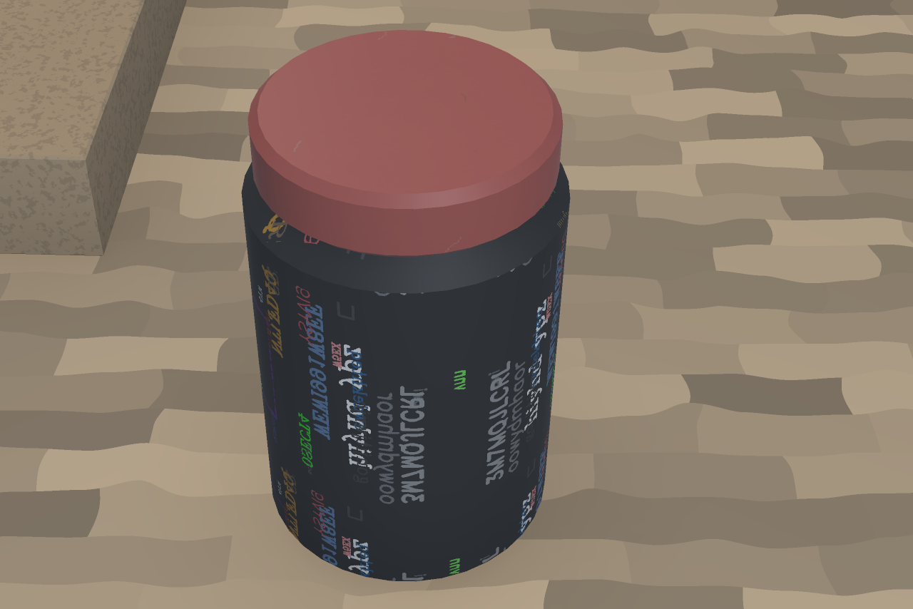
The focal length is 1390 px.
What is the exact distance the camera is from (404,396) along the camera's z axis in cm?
28.3

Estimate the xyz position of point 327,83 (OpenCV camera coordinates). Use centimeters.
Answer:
(-2.6, -4.5, 28.3)

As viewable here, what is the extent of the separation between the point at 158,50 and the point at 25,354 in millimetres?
145

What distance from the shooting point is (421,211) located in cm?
25.5

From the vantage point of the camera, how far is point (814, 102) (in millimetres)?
490

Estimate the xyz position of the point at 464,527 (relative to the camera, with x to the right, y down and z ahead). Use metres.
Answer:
(0.002, 0.050, 0.314)

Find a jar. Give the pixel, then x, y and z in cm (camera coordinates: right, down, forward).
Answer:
[406,297], at (-0.9, -0.1, 26.5)

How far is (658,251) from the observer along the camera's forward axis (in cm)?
42.5

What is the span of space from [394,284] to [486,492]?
0.07 metres

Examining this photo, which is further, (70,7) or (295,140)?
(70,7)

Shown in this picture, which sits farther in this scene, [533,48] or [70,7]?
[533,48]

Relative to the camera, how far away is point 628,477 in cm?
35.6

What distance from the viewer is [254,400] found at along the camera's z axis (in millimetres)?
374

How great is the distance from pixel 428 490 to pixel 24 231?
175mm

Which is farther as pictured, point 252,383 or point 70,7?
point 70,7

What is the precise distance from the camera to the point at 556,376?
383 millimetres

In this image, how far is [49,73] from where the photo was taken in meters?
0.43
